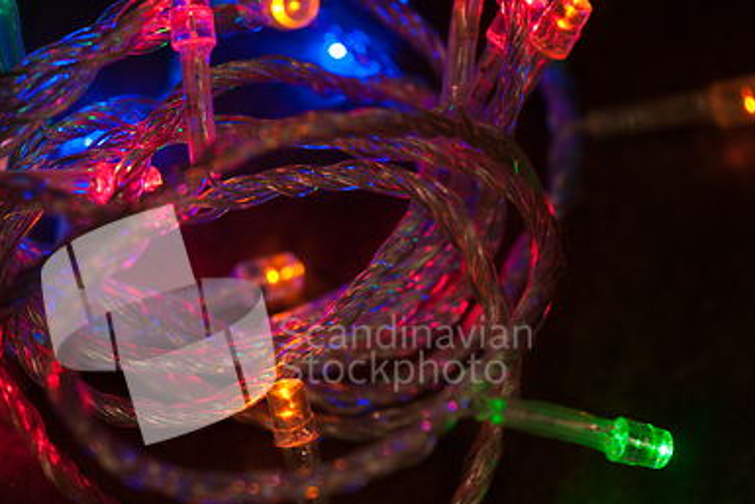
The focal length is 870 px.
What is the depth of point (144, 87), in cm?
12.7
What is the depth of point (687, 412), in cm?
13.3
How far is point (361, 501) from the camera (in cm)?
12.9
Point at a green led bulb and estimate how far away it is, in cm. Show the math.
Position in the image: (581, 430)
Opposite edges: (473, 403), (671, 452)
Size in pixels = sqrt((671 - 473)^2 + (452 - 403)^2) = 204 px
Real size: about 2.5 cm
Depth = focal length * real size / size in pixels = 870 * 2.5 / 204 = 10.7 cm
